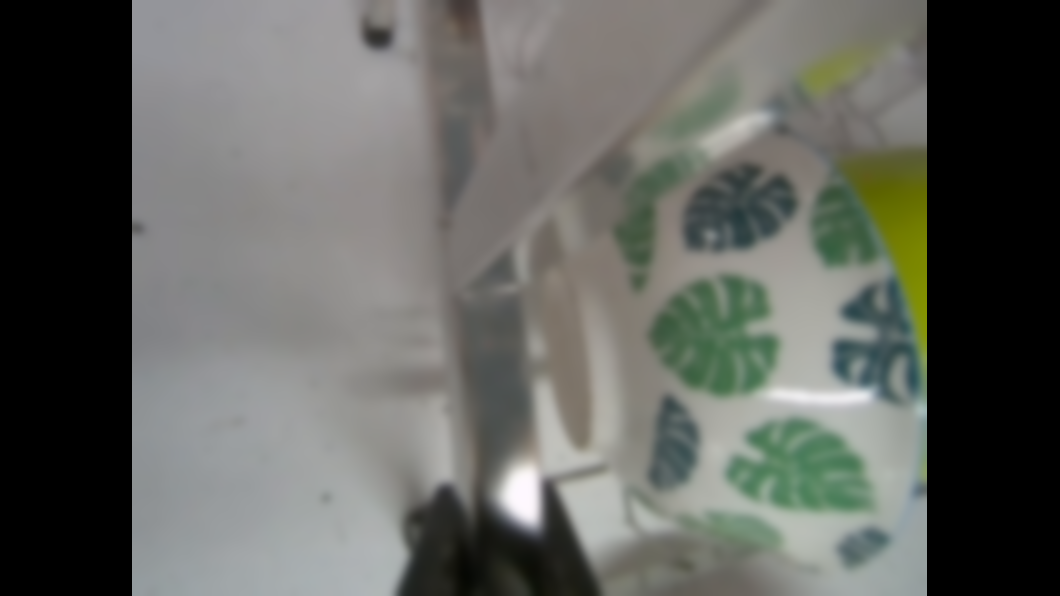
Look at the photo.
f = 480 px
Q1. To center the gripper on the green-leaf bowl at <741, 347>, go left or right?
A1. right

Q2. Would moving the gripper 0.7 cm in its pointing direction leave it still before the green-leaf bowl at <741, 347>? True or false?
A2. true

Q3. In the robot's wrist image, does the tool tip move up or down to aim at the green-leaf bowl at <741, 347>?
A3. up

